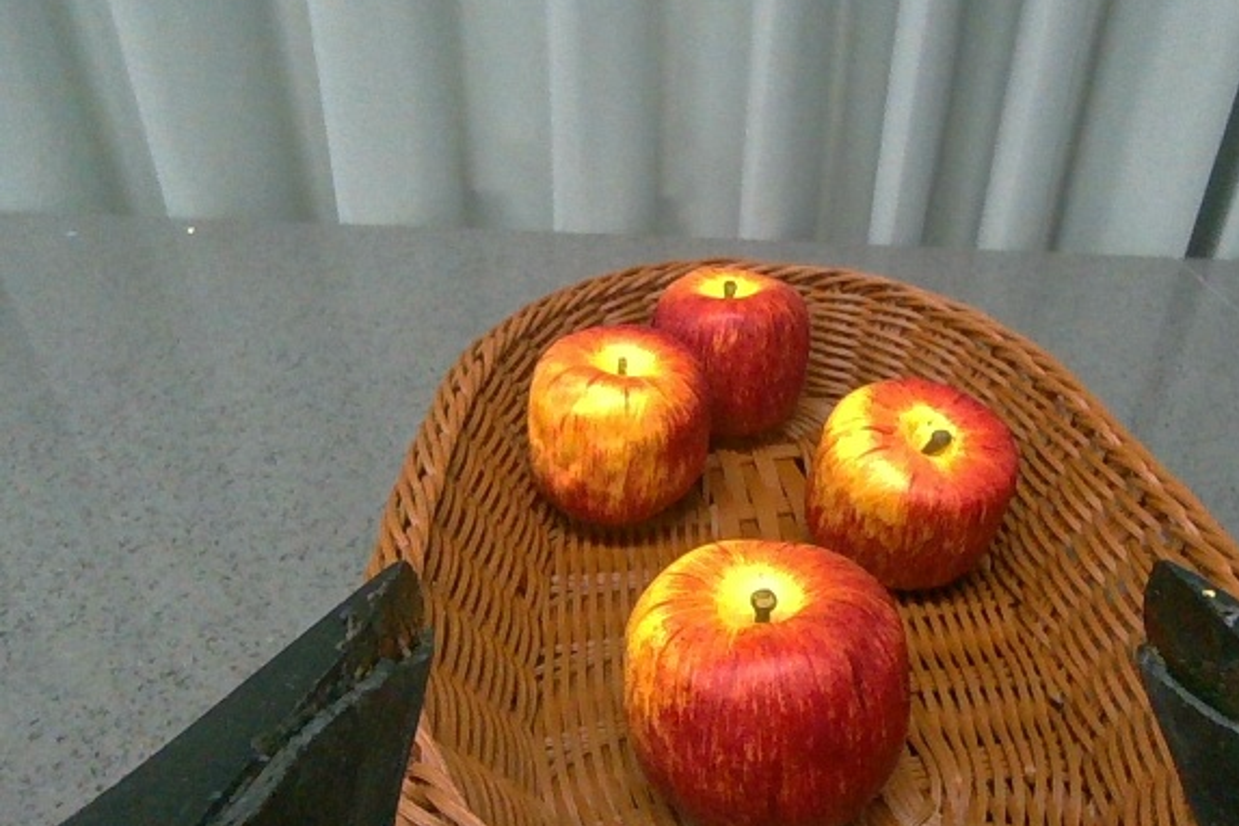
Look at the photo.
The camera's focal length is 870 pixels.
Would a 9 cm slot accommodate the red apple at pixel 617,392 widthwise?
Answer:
yep
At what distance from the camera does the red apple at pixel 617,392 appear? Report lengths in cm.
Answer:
Somewhere near 29.5 cm.
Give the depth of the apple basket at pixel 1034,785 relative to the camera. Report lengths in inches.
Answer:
Close to 9.3 in.
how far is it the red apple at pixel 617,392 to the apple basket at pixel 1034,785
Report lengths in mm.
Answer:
roughly 172 mm
